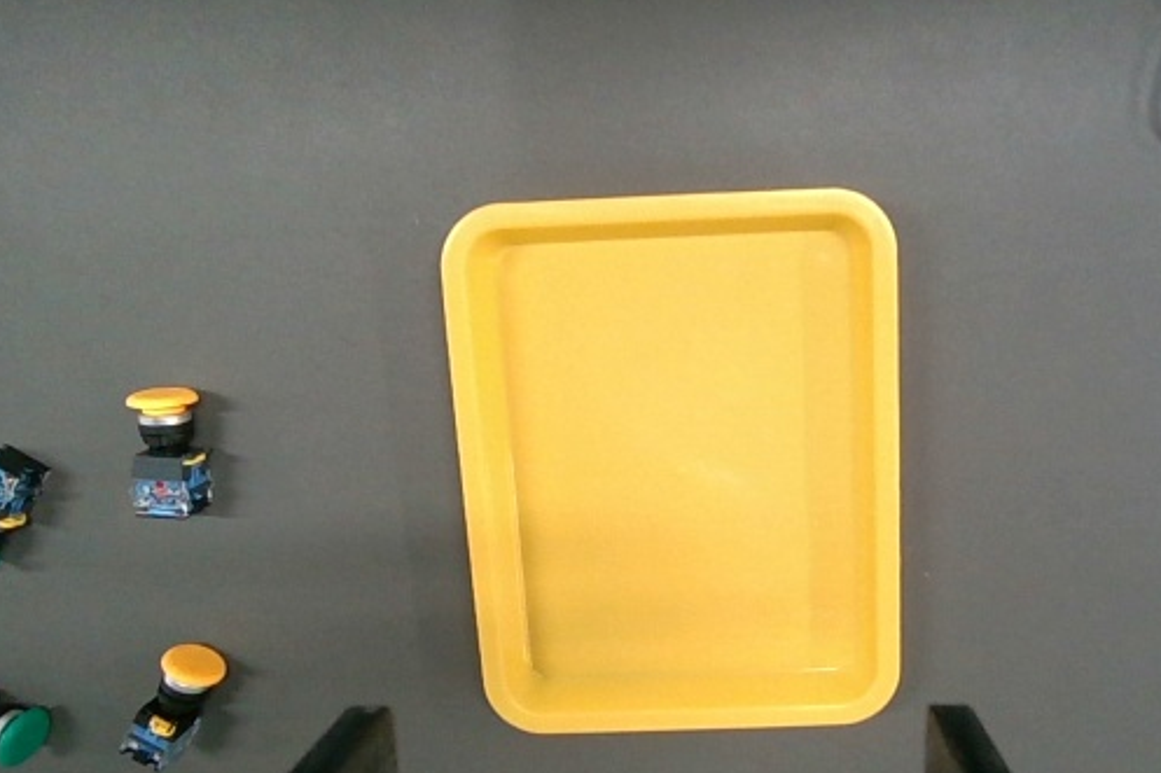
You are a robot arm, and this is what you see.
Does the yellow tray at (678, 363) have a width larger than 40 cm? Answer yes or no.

No.

